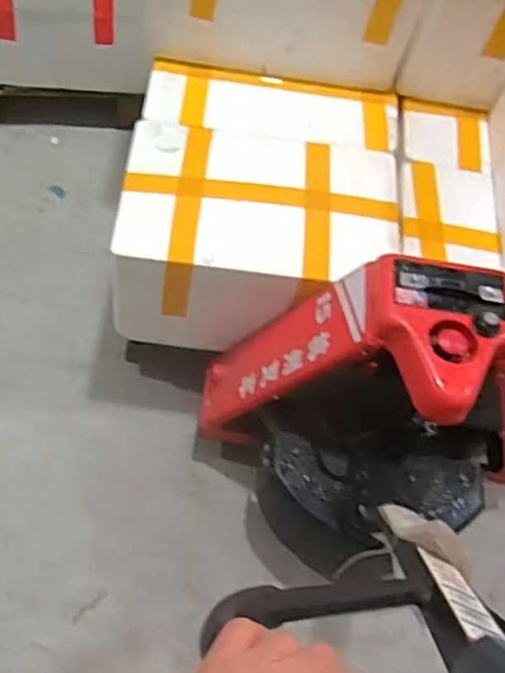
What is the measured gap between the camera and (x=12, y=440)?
4.423 feet

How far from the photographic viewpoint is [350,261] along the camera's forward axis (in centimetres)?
125.0

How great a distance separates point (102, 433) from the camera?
56.19 inches

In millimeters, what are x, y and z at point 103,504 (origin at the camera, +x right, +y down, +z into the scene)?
(-332, 373, 1379)

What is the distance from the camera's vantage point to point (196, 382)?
153.1 cm

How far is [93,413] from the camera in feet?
4.731

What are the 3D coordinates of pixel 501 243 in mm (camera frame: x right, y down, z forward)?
(480, -175, 1369)

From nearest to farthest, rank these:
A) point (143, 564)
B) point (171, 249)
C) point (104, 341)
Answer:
point (171, 249) → point (143, 564) → point (104, 341)

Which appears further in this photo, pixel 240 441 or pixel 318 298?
pixel 240 441

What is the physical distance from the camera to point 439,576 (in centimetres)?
62.4

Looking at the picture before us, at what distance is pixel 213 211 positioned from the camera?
4.171 ft

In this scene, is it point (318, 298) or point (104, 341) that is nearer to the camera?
point (318, 298)

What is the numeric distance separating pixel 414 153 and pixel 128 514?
3.240 ft

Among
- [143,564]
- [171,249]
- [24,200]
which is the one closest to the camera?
[171,249]

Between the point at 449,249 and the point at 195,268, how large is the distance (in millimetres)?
483

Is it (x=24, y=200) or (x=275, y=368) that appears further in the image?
(x=24, y=200)

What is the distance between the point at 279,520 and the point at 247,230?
57.4cm

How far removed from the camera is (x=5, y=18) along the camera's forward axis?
1.672 m

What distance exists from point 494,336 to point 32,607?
1.001 meters

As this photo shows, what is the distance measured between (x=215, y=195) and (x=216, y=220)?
6.0 centimetres

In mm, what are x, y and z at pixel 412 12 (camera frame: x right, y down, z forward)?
(301, -622, 1389)

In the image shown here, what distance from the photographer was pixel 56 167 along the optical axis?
1871 millimetres

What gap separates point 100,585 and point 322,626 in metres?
0.473
